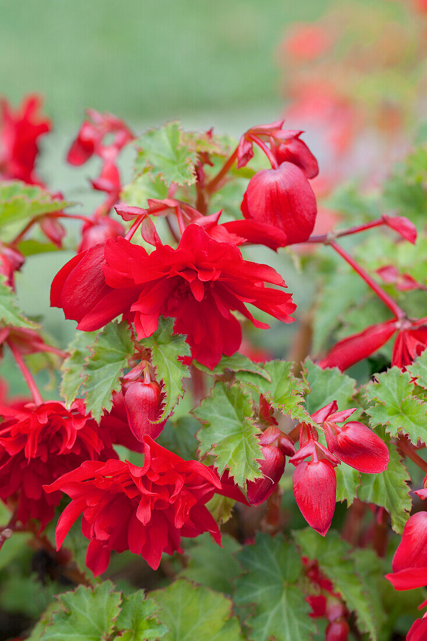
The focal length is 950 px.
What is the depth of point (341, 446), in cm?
27.2
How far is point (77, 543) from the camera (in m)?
0.33
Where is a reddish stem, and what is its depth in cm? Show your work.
Position in the image: (370, 282)
Edges: (332, 242), (403, 317)
Size in pixels = √((403 - 332)² + (317 - 242)²) = 103 px
Physical size ≈ 3.6 cm
Depth = focal length · physical size / size in pixels = 950 · 3.6 / 103 = 33.2 cm
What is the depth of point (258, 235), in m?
0.29
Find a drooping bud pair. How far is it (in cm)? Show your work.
Position in the image: (327, 458)
Edges: (304, 517), (355, 408)
Size in pixels = √((355 - 304)² + (517 - 408)²) = 120 px
Physical size ≈ 3.5 cm
Depth = focal length · physical size / size in pixels = 950 · 3.5 / 120 = 27.7 cm
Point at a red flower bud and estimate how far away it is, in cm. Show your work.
Position in the image: (282, 201)
Edges: (254, 175), (312, 230)
Size in pixels = √((312 - 254)² + (230 - 175)²) = 80 px
Physical size ≈ 2.4 cm
Depth = focal length · physical size / size in pixels = 950 · 2.4 / 80 = 28.5 cm
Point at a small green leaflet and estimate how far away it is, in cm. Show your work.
Position in the image: (230, 433)
Edges: (217, 383), (243, 485)
Size in pixels = √((243 - 217)² + (485 - 383)²) = 105 px
Physical size ≈ 3.3 cm
Depth = focal length · physical size / size in pixels = 950 · 3.3 / 105 = 29.9 cm
